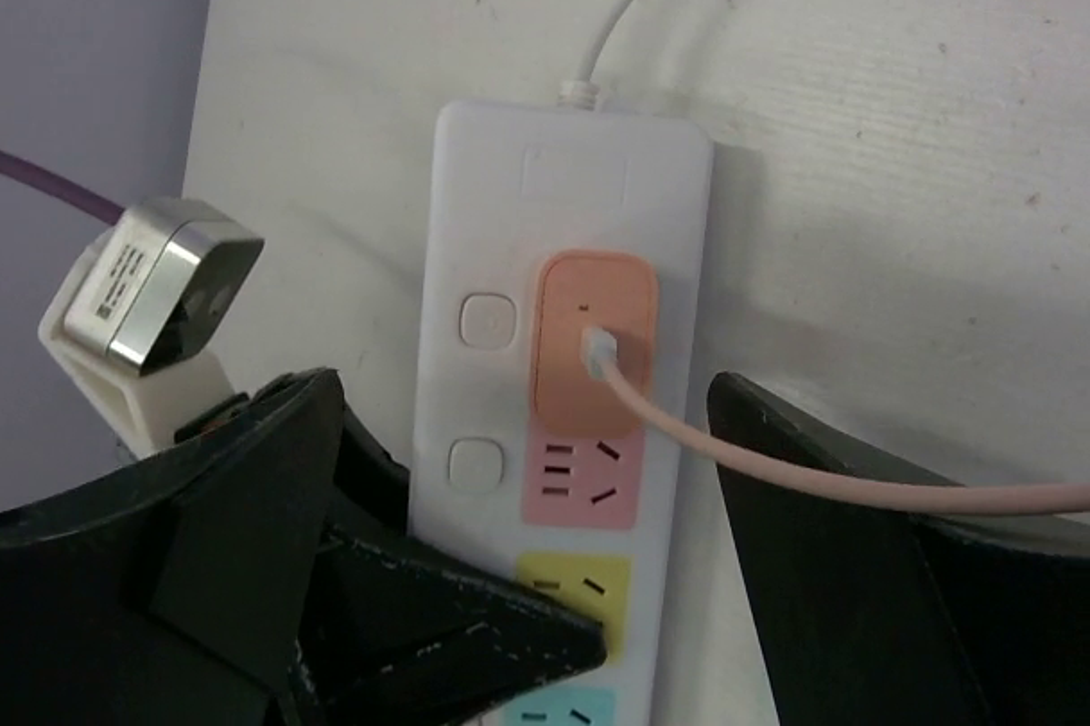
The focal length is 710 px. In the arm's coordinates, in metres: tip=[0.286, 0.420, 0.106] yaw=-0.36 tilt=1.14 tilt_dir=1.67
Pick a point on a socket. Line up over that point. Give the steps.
Socket: pixel (590, 583)
Where the gripper would land: (616, 387)
Offset right in the image ≈ -0.028 m
Offset up in the image ≈ -0.058 m
Image right, in the arm's axes = (cos(yaw), sin(yaw)) = (cos(-0.36), sin(-0.36)) = (0.936, -0.352)
Image up, in the arm's axes = (-sin(yaw), cos(yaw)) = (0.352, 0.936)
Move = offset right · image right + offset up · image up = -0.028 · (0.936, -0.352) + (-0.058) · (0.352, 0.936) = (-0.047, -0.044) m
Target = tip + move = (0.286, 0.420) + (-0.047, -0.044) = (0.239, 0.376) m
Length of the move = √((-0.047)² + (-0.044)²) = 0.064 m
Already lined up (within 0.02 m)? 0.064 ≥ 0.02, so no
